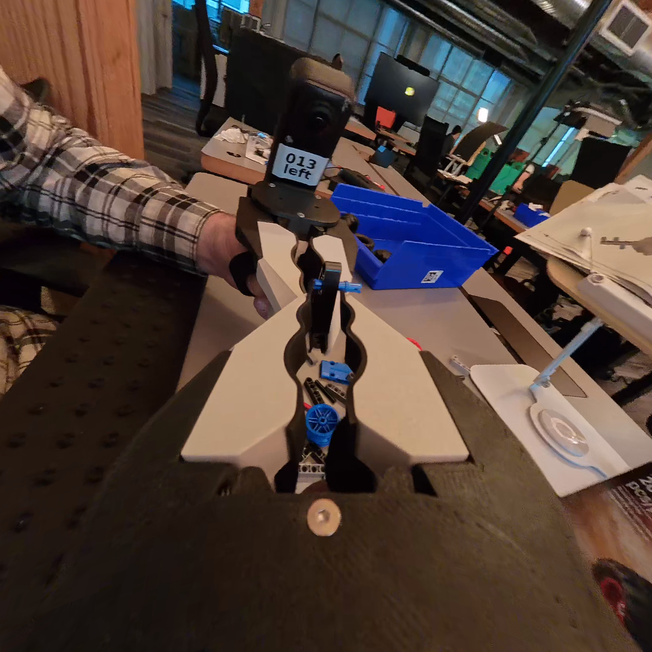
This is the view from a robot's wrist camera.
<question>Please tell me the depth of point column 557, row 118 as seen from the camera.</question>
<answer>Maybe 177.7 centimetres.</answer>
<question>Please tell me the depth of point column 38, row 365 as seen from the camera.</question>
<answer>Maybe 20.6 centimetres.</answer>
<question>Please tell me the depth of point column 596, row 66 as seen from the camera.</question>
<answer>Maybe 482.0 centimetres.</answer>
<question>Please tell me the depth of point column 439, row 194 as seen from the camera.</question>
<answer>Maybe 260.7 centimetres.</answer>
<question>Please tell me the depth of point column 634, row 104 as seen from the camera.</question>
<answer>Maybe 492.4 centimetres.</answer>
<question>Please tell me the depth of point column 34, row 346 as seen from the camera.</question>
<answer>Maybe 30.8 centimetres.</answer>
